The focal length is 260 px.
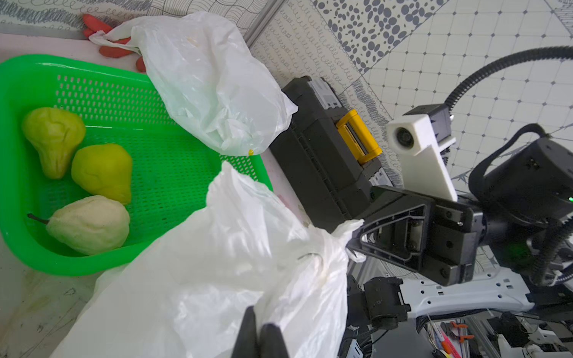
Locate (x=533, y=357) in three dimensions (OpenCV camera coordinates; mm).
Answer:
(987, 673, 1161)

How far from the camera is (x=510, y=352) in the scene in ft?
3.95

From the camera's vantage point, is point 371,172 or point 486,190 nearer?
point 486,190

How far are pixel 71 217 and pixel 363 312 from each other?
0.53m

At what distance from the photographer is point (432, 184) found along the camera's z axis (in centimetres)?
26.5

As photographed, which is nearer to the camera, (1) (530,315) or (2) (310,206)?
(1) (530,315)

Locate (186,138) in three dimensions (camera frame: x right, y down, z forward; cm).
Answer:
(-21.1, -7.8, 51.7)

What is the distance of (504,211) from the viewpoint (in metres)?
0.27

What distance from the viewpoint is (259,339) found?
77 millimetres

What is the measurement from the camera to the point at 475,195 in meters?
0.29

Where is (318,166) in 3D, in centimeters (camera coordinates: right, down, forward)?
(7.5, -3.0, 65.4)

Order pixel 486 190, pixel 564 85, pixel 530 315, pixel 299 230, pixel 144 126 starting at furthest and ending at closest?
pixel 564 85
pixel 530 315
pixel 144 126
pixel 486 190
pixel 299 230

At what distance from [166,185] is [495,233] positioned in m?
0.46

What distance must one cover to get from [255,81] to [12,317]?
1.504 ft

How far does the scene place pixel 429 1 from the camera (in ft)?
2.11

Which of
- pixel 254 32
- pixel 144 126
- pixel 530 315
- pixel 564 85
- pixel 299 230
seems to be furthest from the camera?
pixel 254 32

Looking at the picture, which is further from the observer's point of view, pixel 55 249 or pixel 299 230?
pixel 55 249

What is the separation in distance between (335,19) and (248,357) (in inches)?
33.03

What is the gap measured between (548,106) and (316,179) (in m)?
0.51

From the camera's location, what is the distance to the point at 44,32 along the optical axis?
409mm

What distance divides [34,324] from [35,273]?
0.05m

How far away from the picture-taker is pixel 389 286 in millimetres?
547

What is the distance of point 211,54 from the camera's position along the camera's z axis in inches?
18.97
